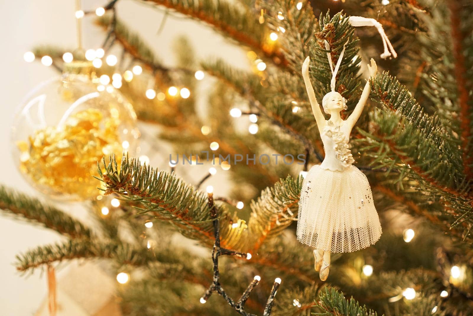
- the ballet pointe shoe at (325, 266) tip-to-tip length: 1.7 cm
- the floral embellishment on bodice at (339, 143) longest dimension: 2.7 cm
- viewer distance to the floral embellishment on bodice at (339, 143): 29.9 cm
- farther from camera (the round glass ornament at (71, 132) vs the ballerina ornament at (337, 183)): the round glass ornament
